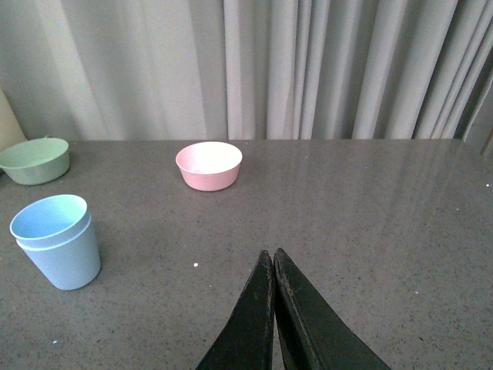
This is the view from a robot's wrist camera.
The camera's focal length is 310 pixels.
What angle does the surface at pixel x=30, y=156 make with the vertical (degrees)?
57°
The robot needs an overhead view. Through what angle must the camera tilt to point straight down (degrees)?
57°
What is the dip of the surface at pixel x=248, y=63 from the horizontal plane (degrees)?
87°
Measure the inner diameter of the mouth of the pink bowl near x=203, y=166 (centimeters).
11.5 cm
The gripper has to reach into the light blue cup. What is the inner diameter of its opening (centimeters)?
6.9 cm
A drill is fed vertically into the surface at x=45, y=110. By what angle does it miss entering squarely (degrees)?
85°
